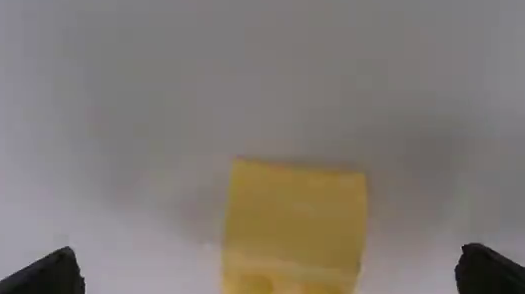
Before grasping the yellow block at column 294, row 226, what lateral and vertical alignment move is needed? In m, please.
right by 0.005, up by 0.017

